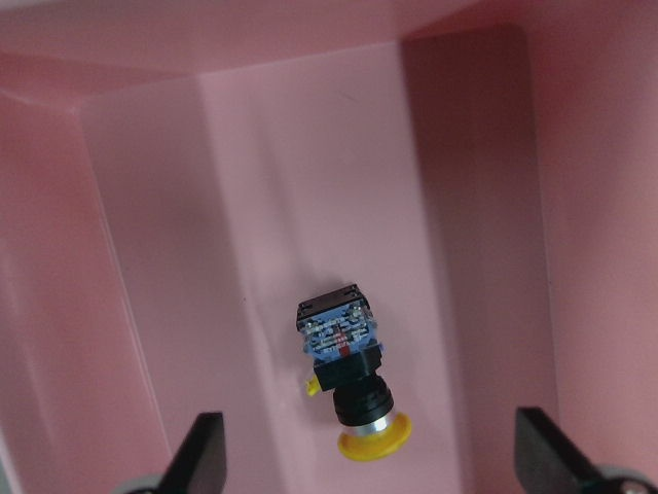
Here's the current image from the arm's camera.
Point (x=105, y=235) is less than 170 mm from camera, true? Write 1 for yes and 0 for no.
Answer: 0
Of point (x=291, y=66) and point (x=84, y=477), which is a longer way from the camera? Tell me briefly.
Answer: point (x=291, y=66)
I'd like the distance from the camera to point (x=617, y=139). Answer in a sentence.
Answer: The camera is 193 mm from point (x=617, y=139).
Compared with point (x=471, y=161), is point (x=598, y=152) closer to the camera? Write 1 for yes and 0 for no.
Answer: 1
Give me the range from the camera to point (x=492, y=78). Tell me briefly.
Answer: Roughly 232 mm from the viewpoint.
